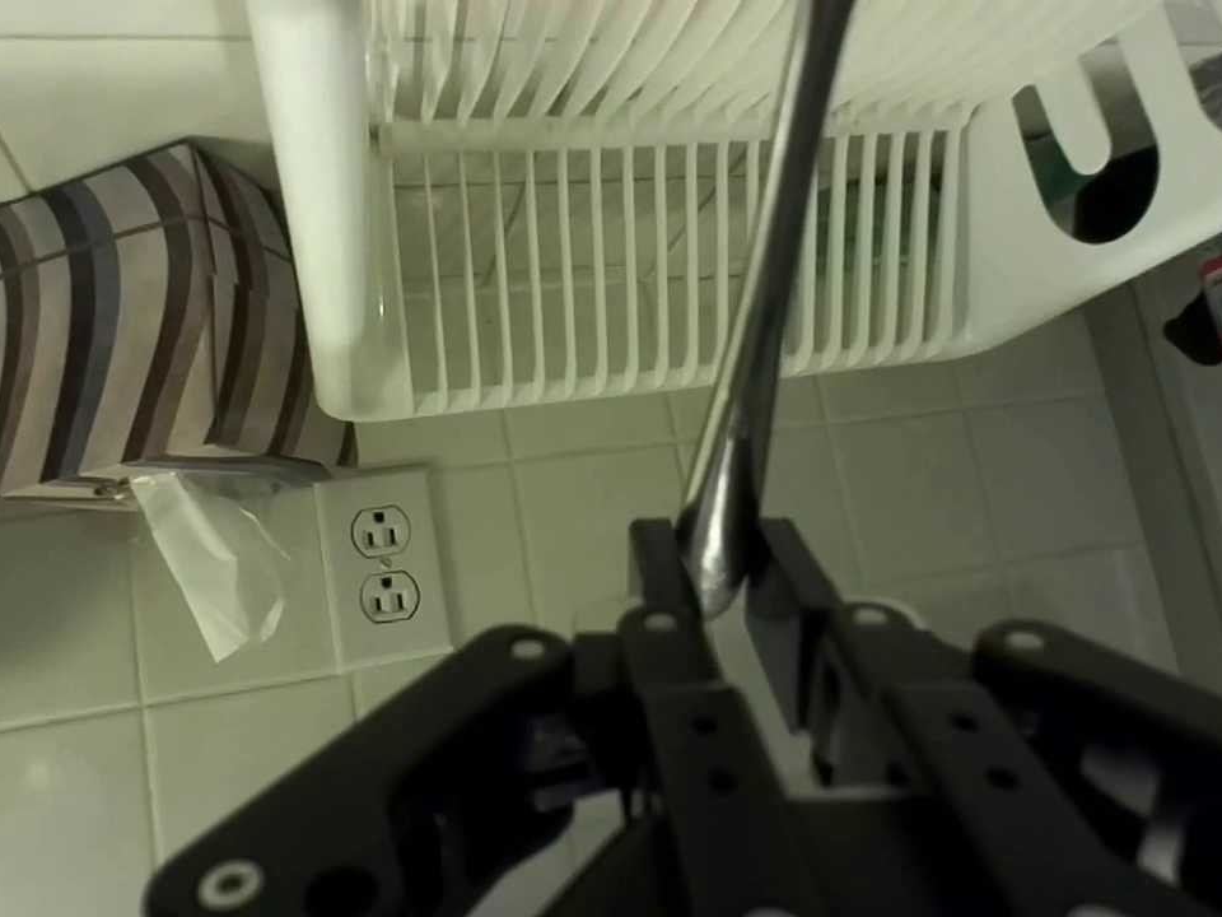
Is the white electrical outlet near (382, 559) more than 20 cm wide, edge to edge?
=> No
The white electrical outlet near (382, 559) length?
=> 11.0 cm
